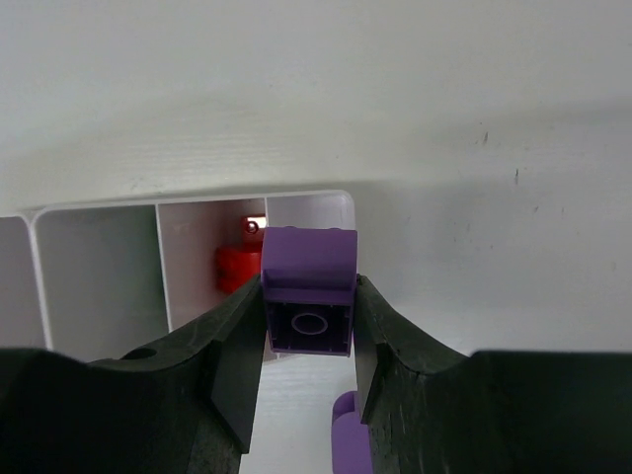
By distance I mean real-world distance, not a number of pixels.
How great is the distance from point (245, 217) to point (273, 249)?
0.18 meters

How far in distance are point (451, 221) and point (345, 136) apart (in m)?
0.10

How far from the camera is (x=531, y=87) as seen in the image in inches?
11.08

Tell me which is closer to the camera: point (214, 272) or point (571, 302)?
point (214, 272)

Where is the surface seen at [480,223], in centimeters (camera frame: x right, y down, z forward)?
(11.9, -0.8, 29.4)

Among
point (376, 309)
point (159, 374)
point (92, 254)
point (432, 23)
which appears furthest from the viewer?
point (432, 23)

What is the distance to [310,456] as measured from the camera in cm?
32.4

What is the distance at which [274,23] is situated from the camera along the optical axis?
0.29 metres

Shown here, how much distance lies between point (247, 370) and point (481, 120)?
0.843ft

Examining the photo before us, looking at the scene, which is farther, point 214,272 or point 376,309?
point 214,272

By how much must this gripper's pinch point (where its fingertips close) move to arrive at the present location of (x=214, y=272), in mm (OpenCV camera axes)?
(-67, 6, 109)

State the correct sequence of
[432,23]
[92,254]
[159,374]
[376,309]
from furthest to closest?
1. [432,23]
2. [92,254]
3. [376,309]
4. [159,374]

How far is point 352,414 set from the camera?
11.24 inches

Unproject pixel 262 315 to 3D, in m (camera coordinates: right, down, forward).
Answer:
(-0.021, 0.027, 0.128)

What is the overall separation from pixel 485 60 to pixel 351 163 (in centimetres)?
12.3

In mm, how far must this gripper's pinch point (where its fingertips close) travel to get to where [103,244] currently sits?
136

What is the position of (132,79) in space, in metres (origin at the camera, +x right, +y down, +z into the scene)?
(-0.148, -0.119, 0.296)

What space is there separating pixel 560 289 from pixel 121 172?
1.164 ft

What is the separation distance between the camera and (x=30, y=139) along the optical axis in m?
0.31

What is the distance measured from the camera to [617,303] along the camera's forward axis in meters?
0.30

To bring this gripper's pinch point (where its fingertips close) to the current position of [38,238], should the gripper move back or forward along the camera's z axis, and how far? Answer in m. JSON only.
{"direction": "forward", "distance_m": 0.024}

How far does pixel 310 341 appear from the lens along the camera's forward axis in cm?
14.8

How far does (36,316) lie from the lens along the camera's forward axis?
22.5 cm

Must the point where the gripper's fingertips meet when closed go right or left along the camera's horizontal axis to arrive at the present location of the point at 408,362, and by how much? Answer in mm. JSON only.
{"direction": "right", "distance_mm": 21}

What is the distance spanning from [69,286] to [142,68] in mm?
187

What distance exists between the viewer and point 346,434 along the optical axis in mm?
287

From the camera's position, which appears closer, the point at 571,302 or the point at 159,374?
the point at 159,374
